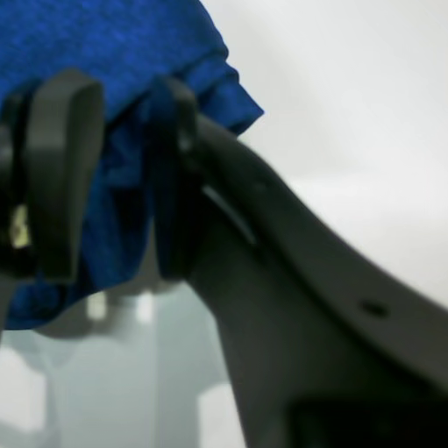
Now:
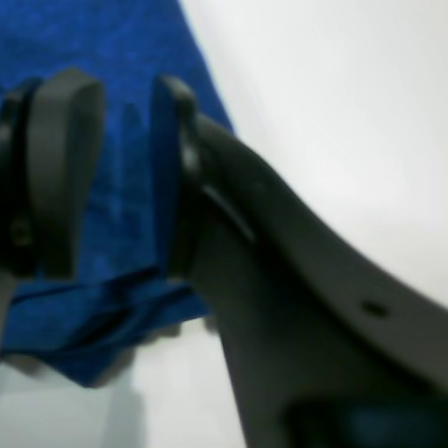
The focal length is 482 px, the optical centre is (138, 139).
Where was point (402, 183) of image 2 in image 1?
[397, 28]
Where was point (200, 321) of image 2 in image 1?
hidden
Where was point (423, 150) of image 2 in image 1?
out of view
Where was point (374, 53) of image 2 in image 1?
out of view
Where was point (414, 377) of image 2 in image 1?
on the gripper
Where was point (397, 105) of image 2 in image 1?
out of view
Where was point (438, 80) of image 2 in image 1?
out of view
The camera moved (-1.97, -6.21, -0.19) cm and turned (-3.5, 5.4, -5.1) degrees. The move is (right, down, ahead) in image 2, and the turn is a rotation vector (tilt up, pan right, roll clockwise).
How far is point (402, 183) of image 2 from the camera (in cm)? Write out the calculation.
Match in image 1: (397, 28)
Lens distortion: small
With the camera's turn undone = (397, 28) rotated by (3.5, -5.4, 5.1) degrees = (354, 23)
Shift in y = 23 - 183 = -160 px
Pixels from centre = 23 - 139 = -116 px
Depth = (focal length * move down - pixels from centre * move ahead) / shift = (482 * (-6.21) - (-116) * (-0.19)) / (-160) = (-2993.22 - 22.04) / (-160) = -3015.26 / (-160) = 18.8 cm
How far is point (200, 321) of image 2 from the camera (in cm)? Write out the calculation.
Match in image 1: hidden, so can't triangulate
Depth by eye ≈ 19.7 cm
